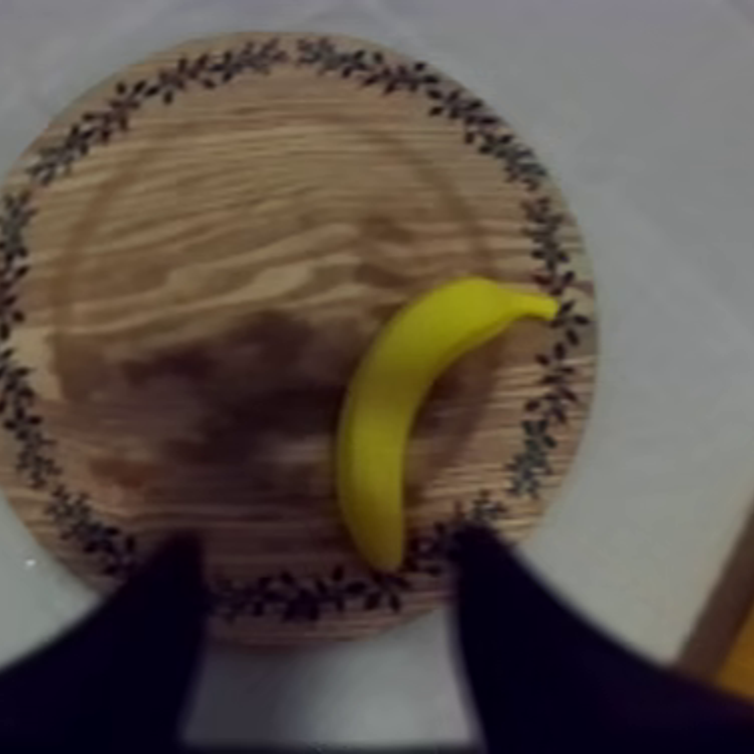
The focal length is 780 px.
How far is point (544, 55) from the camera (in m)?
0.402
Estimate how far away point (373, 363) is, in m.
0.325
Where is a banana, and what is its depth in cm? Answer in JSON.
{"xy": [460, 315], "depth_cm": 33.3}
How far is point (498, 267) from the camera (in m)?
0.367
